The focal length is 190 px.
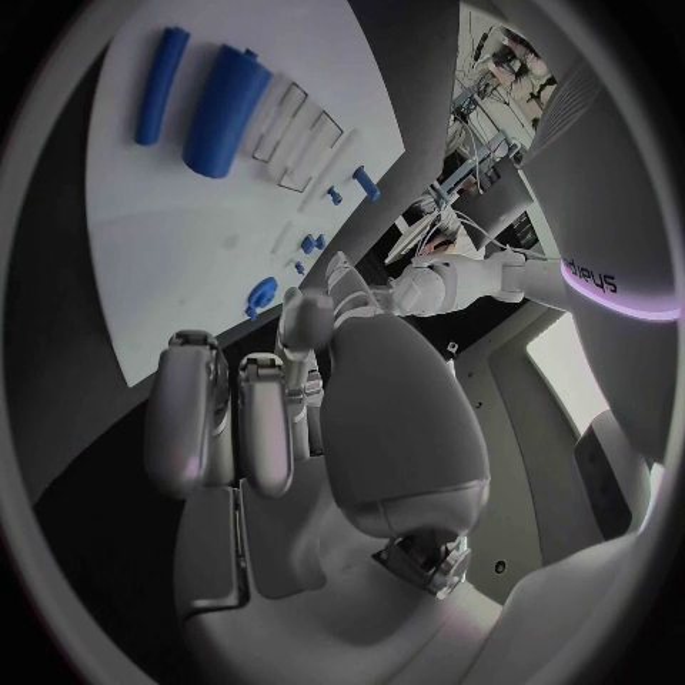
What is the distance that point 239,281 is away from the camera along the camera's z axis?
25.4 centimetres

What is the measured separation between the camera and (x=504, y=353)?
6.329 feet

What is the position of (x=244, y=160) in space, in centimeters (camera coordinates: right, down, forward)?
(-7.6, -11.9, 12.0)

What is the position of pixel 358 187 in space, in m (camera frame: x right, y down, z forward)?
(0.036, -0.208, 0.283)

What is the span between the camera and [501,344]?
80.49 inches

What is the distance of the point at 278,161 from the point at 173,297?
153 mm

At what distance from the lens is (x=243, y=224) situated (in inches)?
6.97

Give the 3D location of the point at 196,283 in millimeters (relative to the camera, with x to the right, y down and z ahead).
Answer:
(-159, -53, 178)

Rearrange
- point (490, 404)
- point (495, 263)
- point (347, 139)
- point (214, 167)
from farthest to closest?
point (490, 404) → point (495, 263) → point (347, 139) → point (214, 167)

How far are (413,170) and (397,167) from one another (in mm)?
100

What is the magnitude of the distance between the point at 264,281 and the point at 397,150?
0.976ft

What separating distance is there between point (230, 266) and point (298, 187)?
0.115m

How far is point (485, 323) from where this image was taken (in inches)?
94.31

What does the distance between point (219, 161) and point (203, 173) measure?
11 mm

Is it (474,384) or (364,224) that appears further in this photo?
(474,384)

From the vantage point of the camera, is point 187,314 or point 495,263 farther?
point 495,263

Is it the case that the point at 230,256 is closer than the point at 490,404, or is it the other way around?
the point at 230,256

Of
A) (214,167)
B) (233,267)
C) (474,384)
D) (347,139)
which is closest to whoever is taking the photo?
(214,167)

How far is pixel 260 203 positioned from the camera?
17.3cm

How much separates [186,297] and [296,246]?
178 mm

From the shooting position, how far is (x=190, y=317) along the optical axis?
0.212m

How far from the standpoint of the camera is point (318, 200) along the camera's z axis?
0.237m

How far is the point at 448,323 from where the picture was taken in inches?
103.98
